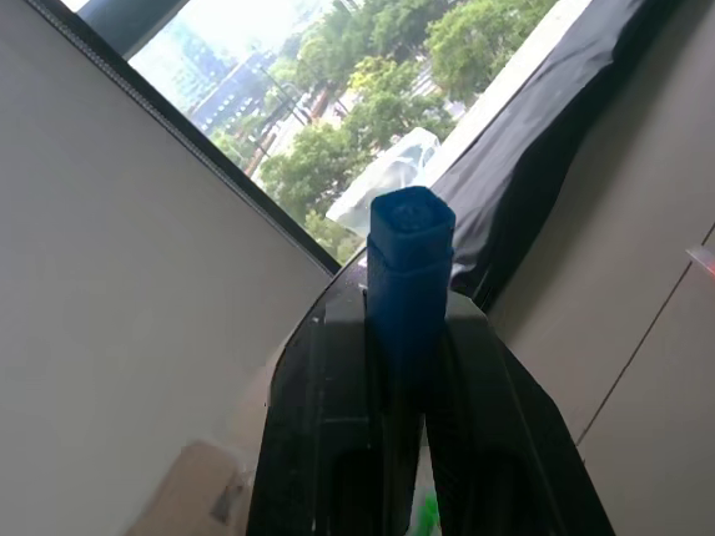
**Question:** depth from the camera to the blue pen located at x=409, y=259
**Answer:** 6.5 cm.

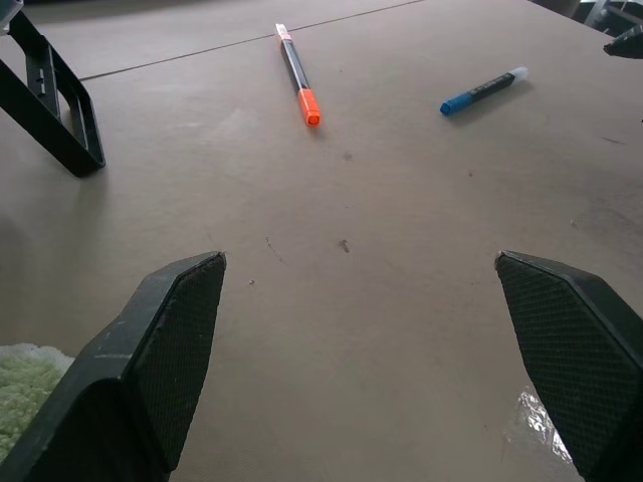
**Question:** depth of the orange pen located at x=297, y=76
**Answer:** 30.1 cm.

